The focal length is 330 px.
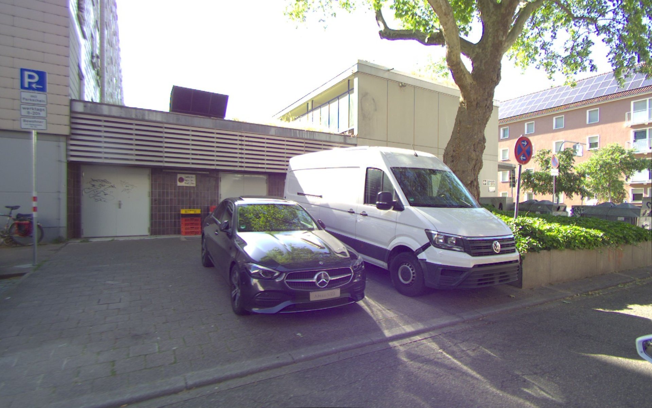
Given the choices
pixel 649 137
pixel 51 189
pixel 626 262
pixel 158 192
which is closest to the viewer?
pixel 626 262

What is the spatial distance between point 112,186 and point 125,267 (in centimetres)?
542

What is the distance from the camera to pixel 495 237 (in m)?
5.28

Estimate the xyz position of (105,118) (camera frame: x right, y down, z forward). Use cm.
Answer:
(-662, -252, 994)

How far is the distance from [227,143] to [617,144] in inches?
1264

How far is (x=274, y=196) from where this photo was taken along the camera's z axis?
535 inches

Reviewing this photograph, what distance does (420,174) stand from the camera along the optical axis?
7.39 meters

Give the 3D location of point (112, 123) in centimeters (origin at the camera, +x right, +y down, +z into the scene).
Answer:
(-646, -239, 1001)

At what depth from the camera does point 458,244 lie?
506cm

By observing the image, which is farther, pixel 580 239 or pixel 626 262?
pixel 626 262

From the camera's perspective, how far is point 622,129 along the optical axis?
111 ft

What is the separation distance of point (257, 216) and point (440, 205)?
3909mm

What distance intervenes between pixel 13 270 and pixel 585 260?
11.6 m

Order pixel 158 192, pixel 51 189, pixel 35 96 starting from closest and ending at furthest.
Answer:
pixel 35 96 < pixel 51 189 < pixel 158 192

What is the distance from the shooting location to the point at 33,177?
9035 mm

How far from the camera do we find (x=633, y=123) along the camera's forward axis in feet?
109

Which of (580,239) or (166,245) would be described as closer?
(580,239)

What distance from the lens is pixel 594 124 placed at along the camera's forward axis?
36.0 m

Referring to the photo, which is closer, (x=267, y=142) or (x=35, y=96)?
(x=35, y=96)

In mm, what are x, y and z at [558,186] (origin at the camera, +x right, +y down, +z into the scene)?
(14960, -1262, 21746)

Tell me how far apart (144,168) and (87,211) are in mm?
2089

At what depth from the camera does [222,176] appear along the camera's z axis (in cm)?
1254

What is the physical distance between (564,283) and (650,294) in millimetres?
1303
